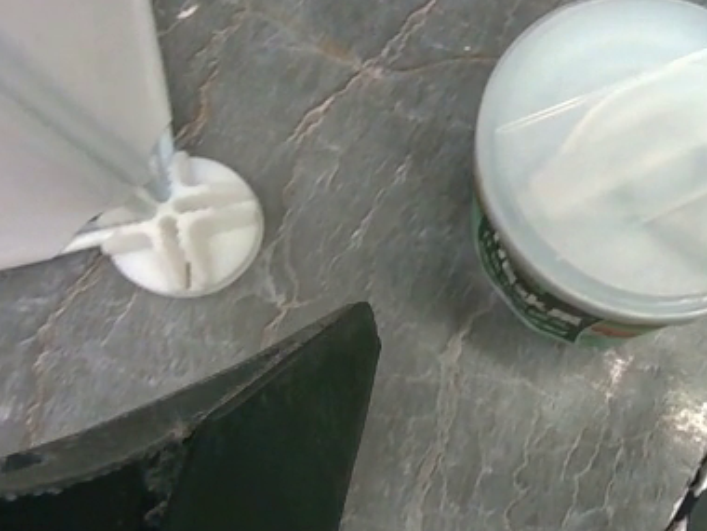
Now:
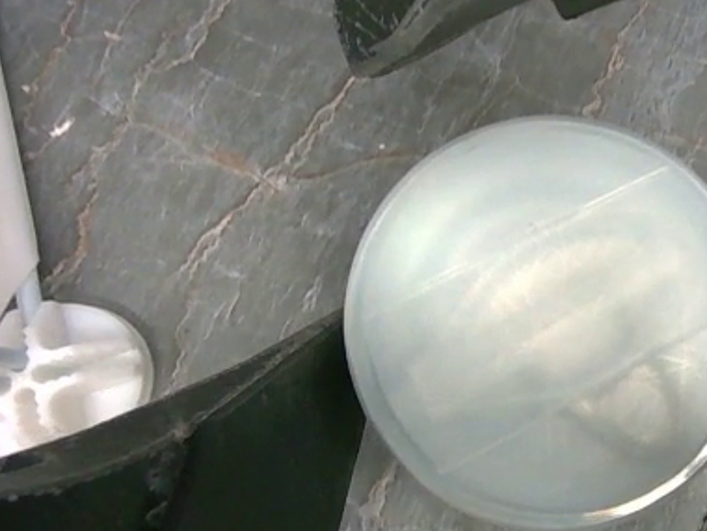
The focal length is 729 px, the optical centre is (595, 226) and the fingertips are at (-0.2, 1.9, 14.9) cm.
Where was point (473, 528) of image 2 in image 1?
[538, 377]
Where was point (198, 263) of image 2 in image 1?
[303, 136]
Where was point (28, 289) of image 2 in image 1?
[167, 138]
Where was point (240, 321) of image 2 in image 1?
[339, 188]
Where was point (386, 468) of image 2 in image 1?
[463, 322]
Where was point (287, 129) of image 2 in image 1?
[384, 27]
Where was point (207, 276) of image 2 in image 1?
[311, 148]
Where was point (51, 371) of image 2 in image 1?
[189, 204]
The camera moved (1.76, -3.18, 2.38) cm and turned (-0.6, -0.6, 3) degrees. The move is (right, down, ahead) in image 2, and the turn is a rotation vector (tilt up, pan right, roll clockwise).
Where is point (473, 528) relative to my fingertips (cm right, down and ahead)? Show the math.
Match in image 1: (538, 377)
Lens distortion: small
Without the rotation = (538, 377) rotated by (0.6, 0.6, -3) degrees = (554, 372)
Shift in y = 372 - 528 = -156 px
Pixels from centre = 372 - 226 = 146 px
Depth = (focal length * move down - pixels from centre * move ahead) / shift = (729 * (-3.18) - 146 * 2.38) / (-156) = (-2318.22 - 347.48) / (-156) = -2665.7 / (-156) = 17.1 cm
Right of the camera = (x - centre x) * depth / focal length = (473 - 595) * 17.1 / 729 = -2.9 cm
Down from the camera = (y - centre y) * depth / focal length = (528 - 226) * 17.1 / 729 = 7.1 cm
From the fingertips = (right, down, depth) - fingertips = (-2.9, 7.1, 17.1) - (-0.2, 1.9, 14.9) = (-2.7, 5.2, 2.2) cm
Is that point where the fingertips would close? no
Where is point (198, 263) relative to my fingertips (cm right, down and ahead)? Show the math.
Match in image 1: (303, 136)
Lens distortion: small
Without the rotation = (303, 136) rotated by (0.6, 0.6, -3) degrees = (307, 144)
Shift in y = 144 - 263 = -119 px
Pixels from centre = 144 - 226 = -82 px
Depth = (focal length * move down - pixels from centre * move ahead) / shift = (729 * (-3.18) - (-82) * 2.38) / (-119) = (-2318.22 - (-195.16)) / (-119) = -2123.06 / (-119) = 17.8 cm
Right of the camera = (x - centre x) * depth / focal length = (198 - 595) * 17.8 / 729 = -9.7 cm
Down from the camera = (y - centre y) * depth / focal length = (263 - 226) * 17.8 / 729 = 0.9 cm
From the fingertips = (right, down, depth) - fingertips = (-9.7, 0.9, 17.8) - (-0.2, 1.9, 14.9) = (-9.5, -1.0, 2.9) cm
Is that point where the fingertips would close? no
